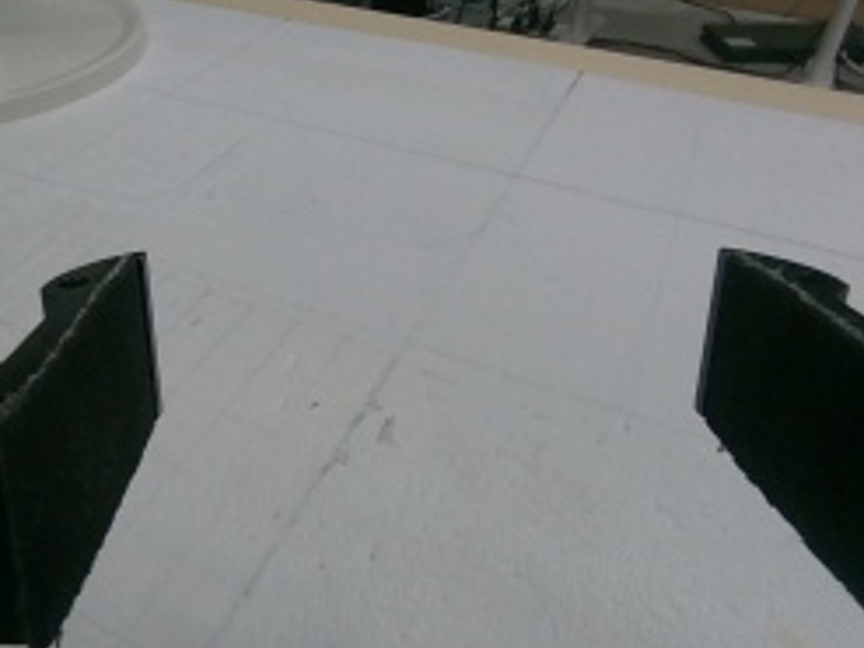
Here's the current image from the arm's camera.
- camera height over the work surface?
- 184 mm
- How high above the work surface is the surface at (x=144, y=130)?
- 0 mm
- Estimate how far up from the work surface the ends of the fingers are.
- 110 mm
